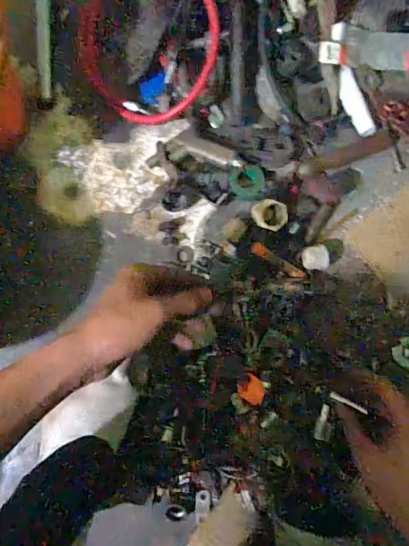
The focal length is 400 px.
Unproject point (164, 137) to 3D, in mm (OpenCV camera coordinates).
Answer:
(-53, -180, 524)

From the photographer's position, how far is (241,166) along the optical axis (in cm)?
48.9

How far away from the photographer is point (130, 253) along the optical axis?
0.52m

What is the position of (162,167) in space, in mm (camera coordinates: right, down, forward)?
(-55, -136, 512)

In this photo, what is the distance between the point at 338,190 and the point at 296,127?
96 mm

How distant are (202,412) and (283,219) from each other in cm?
25.1

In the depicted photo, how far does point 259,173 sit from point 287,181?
37mm

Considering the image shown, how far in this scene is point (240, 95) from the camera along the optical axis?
51.0cm

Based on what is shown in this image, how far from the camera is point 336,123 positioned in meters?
0.51

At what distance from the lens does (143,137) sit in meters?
0.52

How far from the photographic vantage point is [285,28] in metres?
0.50

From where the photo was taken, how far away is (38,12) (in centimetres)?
53.2

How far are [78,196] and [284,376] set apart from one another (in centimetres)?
34.8

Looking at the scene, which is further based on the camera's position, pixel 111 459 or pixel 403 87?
pixel 403 87

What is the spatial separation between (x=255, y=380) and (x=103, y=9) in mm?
510

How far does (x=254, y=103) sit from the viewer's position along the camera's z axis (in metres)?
0.51

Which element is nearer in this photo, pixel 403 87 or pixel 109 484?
pixel 109 484

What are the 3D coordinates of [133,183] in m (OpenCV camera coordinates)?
(-0.094, -0.119, 0.527)

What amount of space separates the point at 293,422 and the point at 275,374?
2.15 inches

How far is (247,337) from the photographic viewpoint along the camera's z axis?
481 millimetres
